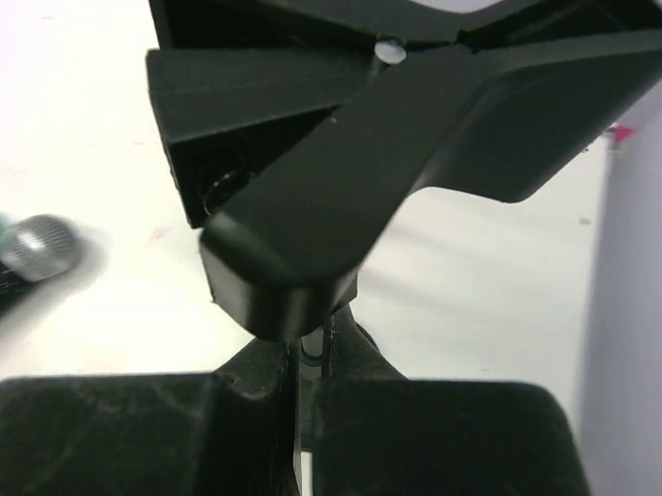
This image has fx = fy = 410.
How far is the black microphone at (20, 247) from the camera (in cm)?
30.8
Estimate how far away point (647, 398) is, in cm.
32.2
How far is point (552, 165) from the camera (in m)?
0.096
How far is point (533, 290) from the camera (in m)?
0.383
